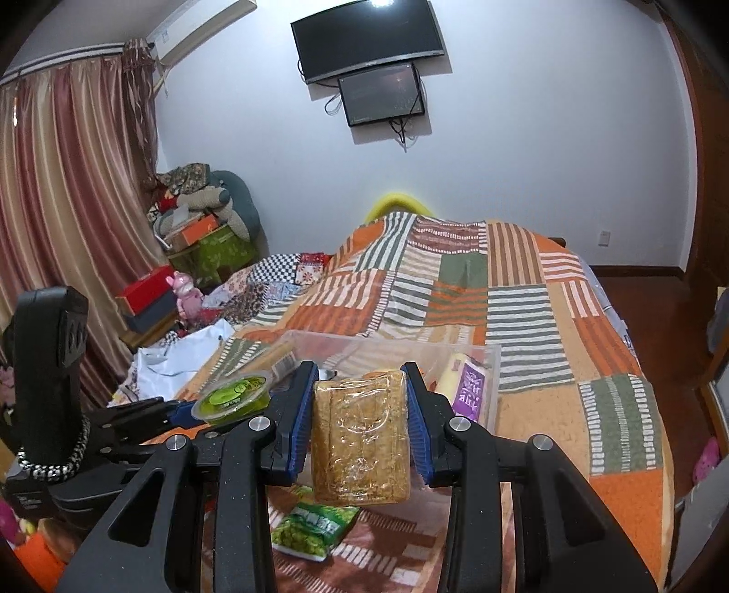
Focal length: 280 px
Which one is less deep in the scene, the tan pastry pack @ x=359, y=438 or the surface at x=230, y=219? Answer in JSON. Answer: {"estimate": "tan pastry pack @ x=359, y=438"}
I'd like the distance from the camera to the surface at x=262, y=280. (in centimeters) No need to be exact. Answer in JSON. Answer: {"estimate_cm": 108}
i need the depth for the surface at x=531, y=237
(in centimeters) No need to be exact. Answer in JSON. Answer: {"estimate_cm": 57}
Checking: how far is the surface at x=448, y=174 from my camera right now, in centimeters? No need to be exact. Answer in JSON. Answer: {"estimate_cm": 130}
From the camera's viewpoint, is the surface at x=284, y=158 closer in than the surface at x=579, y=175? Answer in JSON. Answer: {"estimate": false}
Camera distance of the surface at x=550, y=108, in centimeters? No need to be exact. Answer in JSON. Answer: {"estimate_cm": 90}
